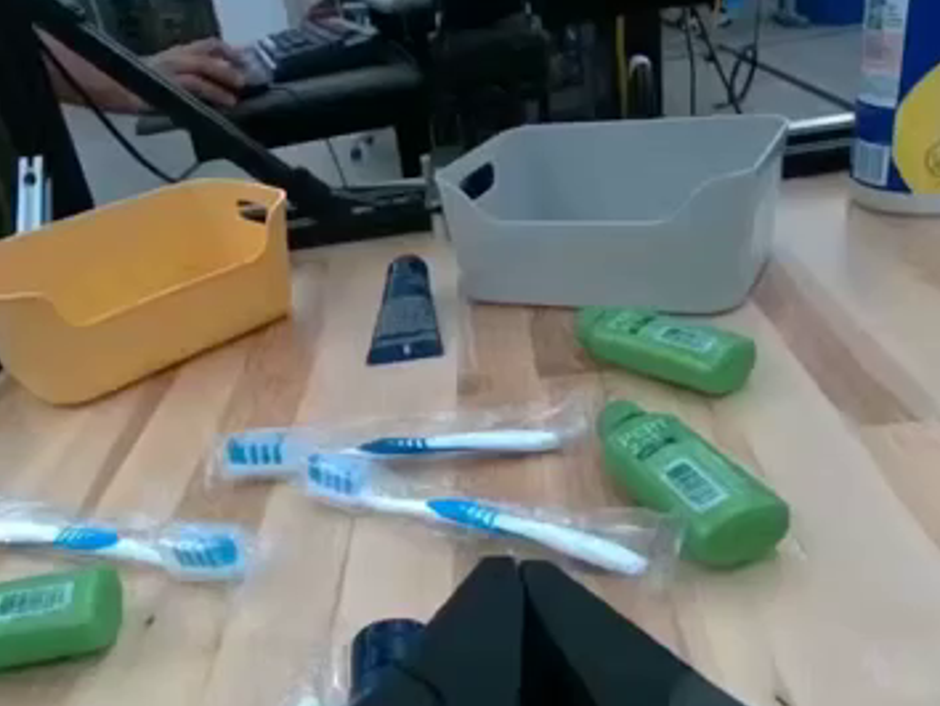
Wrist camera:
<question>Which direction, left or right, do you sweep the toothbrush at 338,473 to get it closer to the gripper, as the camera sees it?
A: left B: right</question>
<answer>B</answer>
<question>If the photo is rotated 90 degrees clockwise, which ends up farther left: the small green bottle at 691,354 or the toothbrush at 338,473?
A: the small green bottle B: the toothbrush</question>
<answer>B</answer>
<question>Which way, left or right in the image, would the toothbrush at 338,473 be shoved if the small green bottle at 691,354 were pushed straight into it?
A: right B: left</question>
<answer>B</answer>
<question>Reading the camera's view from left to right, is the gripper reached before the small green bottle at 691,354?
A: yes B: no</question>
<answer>A</answer>
